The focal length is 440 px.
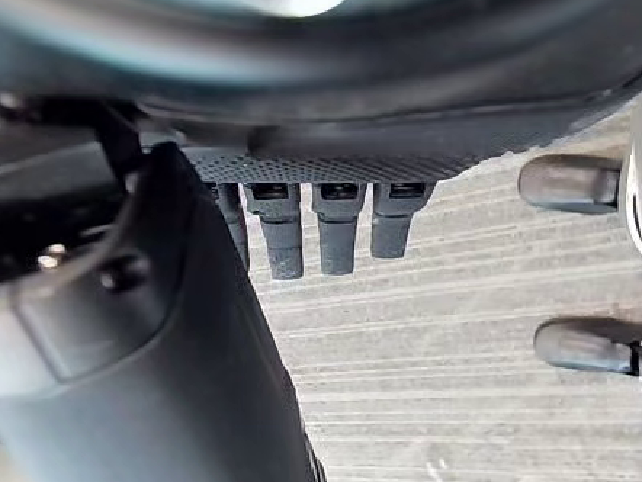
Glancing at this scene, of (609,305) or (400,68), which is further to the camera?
(609,305)

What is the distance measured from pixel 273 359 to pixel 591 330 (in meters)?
0.67

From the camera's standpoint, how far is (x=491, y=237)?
0.64m

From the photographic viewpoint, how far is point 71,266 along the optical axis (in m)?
0.05

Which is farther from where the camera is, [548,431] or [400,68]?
[548,431]

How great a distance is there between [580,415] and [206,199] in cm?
76.9

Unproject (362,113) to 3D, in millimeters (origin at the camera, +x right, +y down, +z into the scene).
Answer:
(6, -18, 60)

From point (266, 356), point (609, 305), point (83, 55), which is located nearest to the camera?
point (83, 55)

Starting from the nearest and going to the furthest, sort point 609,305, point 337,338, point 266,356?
point 266,356
point 609,305
point 337,338

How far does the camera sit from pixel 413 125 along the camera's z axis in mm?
65

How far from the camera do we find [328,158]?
7.7 centimetres

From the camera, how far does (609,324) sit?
24.16 inches

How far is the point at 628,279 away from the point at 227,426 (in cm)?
66.9

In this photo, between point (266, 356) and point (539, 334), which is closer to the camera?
point (266, 356)

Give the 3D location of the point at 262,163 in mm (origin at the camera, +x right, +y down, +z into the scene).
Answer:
(-11, -14, 79)

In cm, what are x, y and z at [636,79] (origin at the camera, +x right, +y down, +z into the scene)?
(4.5, -2.3, 6.1)

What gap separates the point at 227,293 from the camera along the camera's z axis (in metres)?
0.07

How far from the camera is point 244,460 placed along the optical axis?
0.07 metres

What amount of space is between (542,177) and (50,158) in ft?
2.04

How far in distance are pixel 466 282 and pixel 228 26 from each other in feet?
2.21

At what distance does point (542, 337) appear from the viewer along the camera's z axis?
64.4 centimetres

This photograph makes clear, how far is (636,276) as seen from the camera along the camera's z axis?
1.902 ft

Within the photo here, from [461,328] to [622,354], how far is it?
211mm
